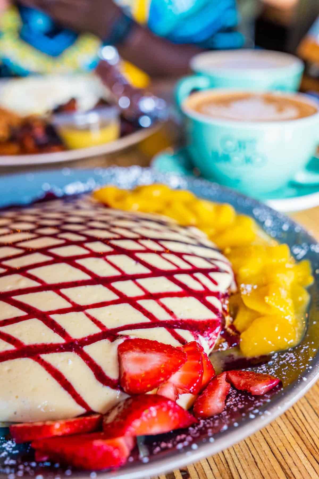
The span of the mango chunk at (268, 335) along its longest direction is 3 centimeters.
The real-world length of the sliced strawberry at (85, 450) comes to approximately 4 centimeters.
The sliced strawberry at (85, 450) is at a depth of 29 centimeters.
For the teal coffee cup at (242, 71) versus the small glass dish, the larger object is the teal coffee cup.
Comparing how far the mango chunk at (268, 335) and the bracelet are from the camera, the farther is the bracelet.
